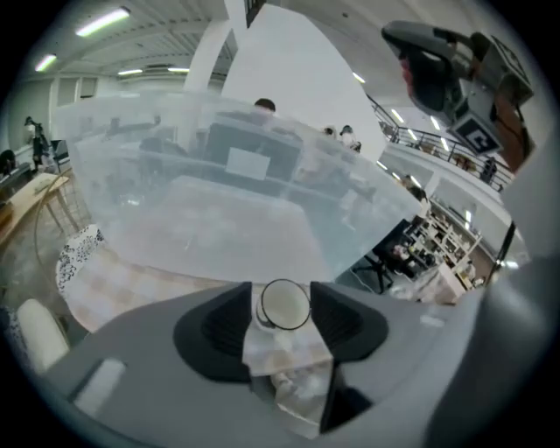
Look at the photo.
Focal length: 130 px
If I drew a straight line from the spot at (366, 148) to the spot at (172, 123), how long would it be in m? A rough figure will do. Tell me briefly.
About 3.89 metres apart.
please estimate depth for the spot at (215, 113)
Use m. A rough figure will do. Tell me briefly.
That's 0.33 metres.
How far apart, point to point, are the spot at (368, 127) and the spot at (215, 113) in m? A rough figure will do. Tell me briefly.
Approximately 3.72 metres.
